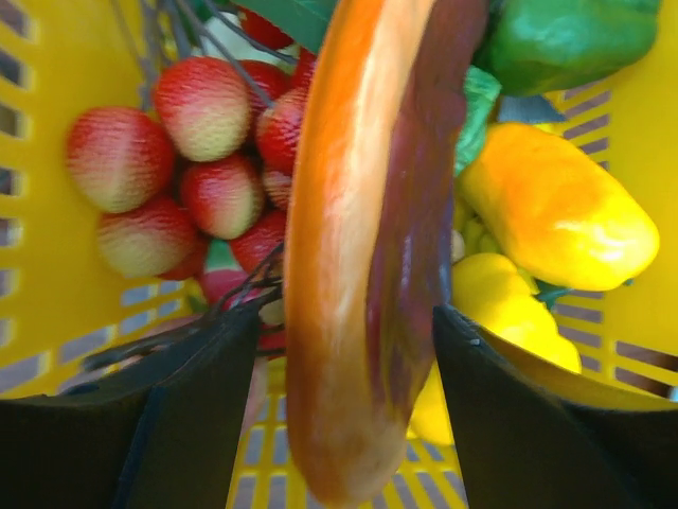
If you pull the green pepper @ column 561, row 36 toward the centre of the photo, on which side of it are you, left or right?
left

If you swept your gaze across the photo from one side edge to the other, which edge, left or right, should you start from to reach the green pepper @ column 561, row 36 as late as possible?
left

